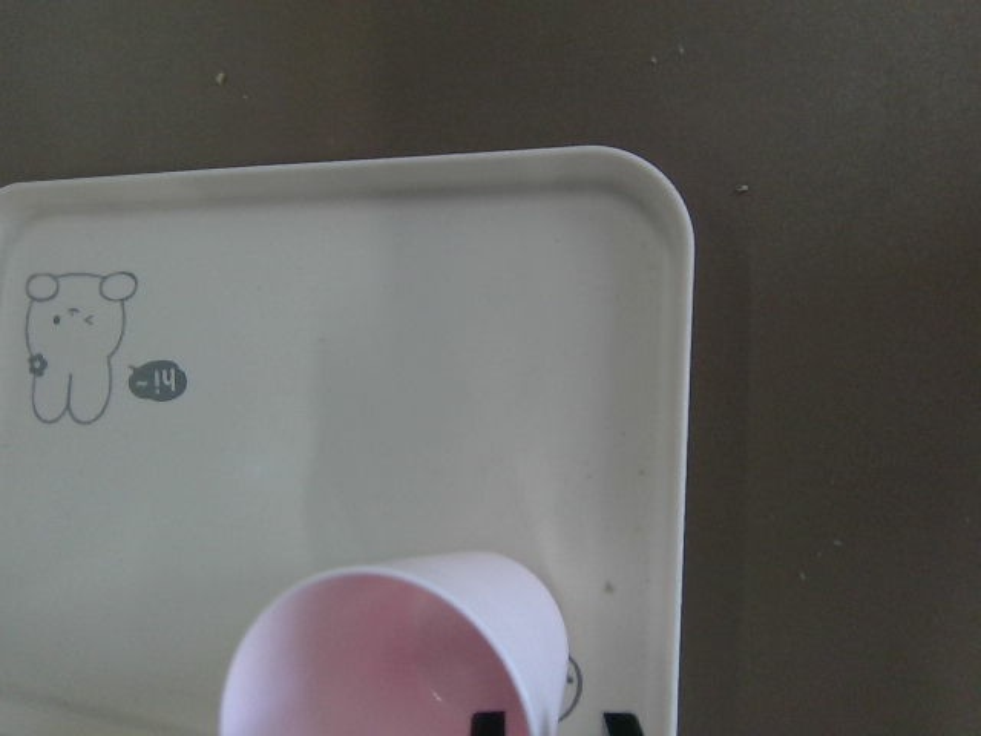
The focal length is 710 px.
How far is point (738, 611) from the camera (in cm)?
21.2
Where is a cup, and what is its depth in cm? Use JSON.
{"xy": [403, 647], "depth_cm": 22.1}
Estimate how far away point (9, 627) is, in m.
0.29
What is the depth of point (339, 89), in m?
0.27
